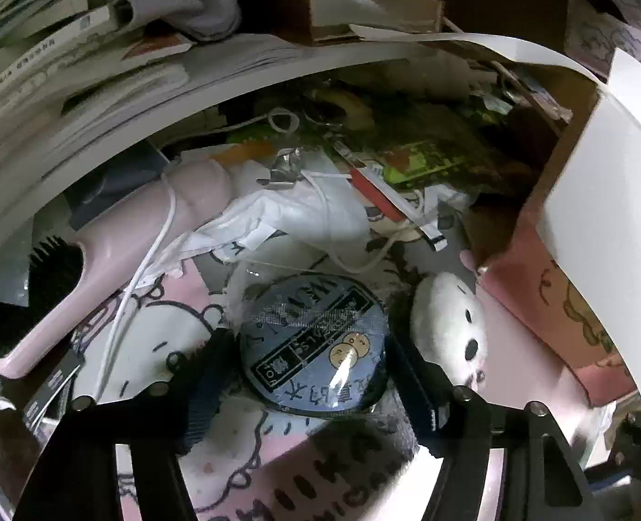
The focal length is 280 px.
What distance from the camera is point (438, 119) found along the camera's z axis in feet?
0.740

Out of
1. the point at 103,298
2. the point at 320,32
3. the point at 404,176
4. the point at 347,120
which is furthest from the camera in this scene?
the point at 347,120

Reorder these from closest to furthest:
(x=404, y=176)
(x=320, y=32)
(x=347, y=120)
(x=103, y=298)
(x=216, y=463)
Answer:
(x=216, y=463) → (x=103, y=298) → (x=320, y=32) → (x=404, y=176) → (x=347, y=120)

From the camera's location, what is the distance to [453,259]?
17.1cm

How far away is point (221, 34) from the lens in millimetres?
162

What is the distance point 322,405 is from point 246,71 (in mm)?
168

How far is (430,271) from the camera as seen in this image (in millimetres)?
163

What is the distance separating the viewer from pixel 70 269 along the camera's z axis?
101 millimetres

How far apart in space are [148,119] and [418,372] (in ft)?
0.535

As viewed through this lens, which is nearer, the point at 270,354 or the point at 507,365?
the point at 270,354

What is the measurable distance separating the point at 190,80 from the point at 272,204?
91mm

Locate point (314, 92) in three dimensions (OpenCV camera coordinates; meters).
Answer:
(-0.004, -0.165, 0.245)

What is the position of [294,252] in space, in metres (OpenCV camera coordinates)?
(-0.015, -0.004, 0.161)

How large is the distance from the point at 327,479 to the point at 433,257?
0.453 feet

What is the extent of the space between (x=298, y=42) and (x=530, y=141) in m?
0.220

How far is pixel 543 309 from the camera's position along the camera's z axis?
5.10 inches

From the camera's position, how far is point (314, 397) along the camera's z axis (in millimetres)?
98

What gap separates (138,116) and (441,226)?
20.0cm

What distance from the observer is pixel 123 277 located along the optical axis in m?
0.121

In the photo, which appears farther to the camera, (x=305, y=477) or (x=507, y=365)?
(x=507, y=365)

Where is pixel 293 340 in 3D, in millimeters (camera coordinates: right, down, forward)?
(-10, 31, 107)

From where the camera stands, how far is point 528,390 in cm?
11.8

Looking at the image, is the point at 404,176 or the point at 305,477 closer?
the point at 305,477
